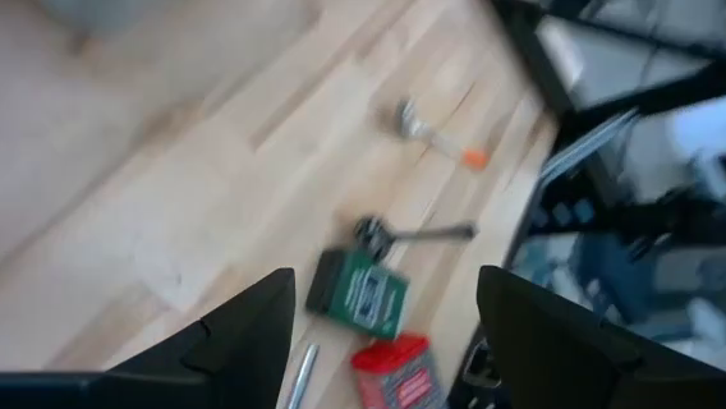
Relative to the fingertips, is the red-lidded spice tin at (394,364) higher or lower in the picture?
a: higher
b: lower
b
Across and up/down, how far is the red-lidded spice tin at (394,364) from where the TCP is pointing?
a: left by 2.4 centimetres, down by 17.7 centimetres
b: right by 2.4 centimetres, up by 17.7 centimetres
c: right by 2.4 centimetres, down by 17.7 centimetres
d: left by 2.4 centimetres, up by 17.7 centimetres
c
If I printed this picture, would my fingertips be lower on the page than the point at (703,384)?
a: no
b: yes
a
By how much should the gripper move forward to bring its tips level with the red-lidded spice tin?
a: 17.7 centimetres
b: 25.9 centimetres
a
